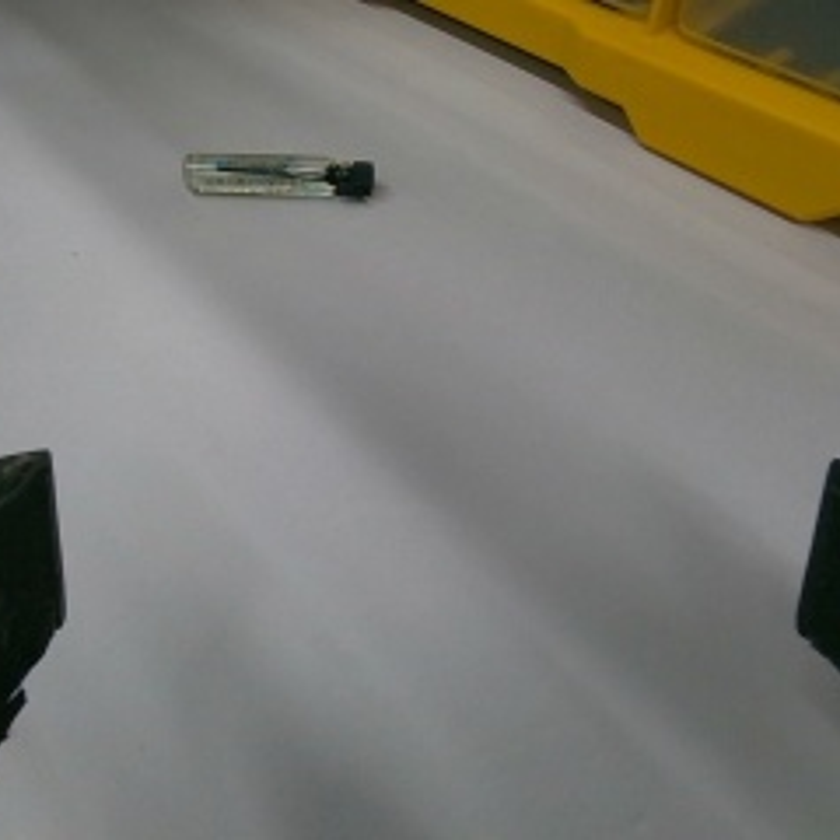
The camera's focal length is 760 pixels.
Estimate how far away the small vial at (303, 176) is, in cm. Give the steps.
Actual size ≈ 5.2 cm
Edges: (187, 176), (372, 176)
Apparent size = 372 − 187 = 185 px
Distance from the camera = focal length × actual size ÷ apparent size = 760 × 5.2 ÷ 185 = 21.4 cm
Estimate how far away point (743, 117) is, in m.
0.185
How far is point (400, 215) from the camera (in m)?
0.202
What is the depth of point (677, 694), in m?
0.125
